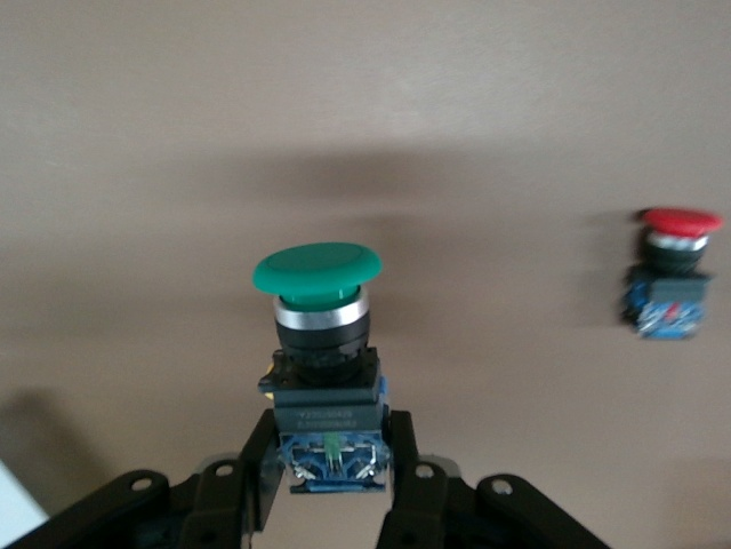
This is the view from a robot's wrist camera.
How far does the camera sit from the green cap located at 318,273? 125 millimetres
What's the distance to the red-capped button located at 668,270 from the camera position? 265 millimetres
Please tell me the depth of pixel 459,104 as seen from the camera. 265 millimetres
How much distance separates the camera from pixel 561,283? 295 millimetres
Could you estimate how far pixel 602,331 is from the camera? 304 millimetres
